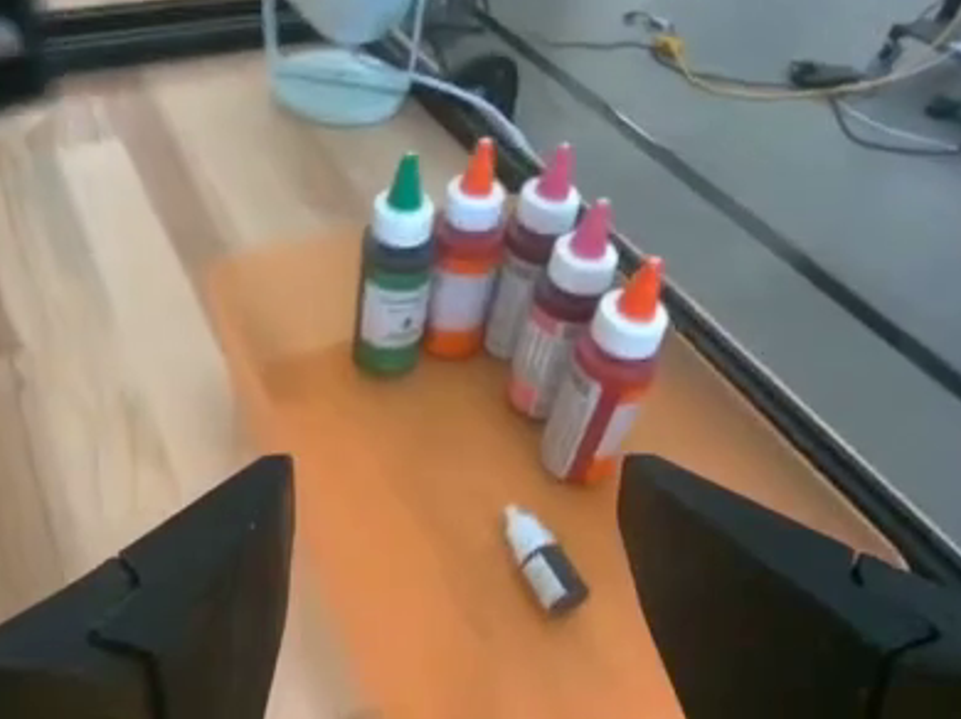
is the red-labelled bottle at pixel column 607, row 380 thinner than 0.84 in across
Answer:
No
How far is the red-labelled bottle at pixel column 607, row 380 from where the picture was taken?
Answer:
Roughly 12.7 in.
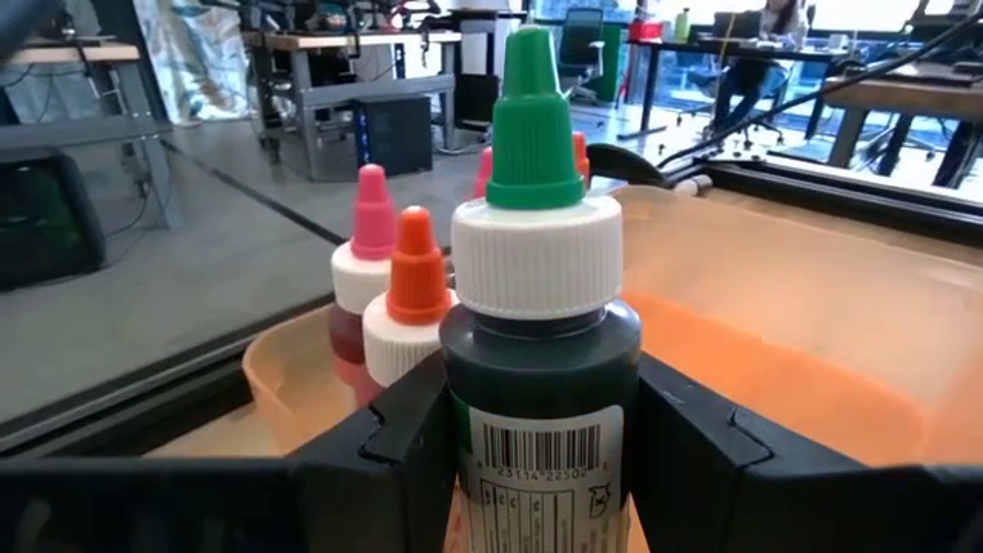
How far is the white cap at pixel column 538, row 258 from where the picture was taken?
Answer:
Roughly 2.7 in.
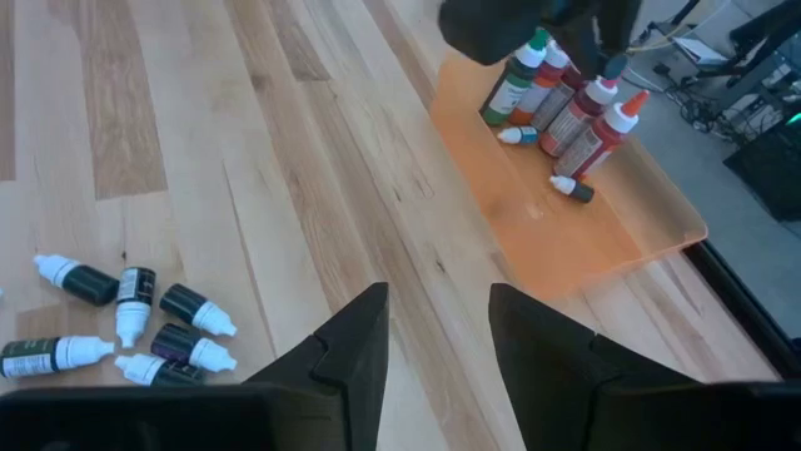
How far is the red-labelled bottle at pixel column 598, row 139 from where the picture was taken?
Answer:
Roughly 15.8 in.
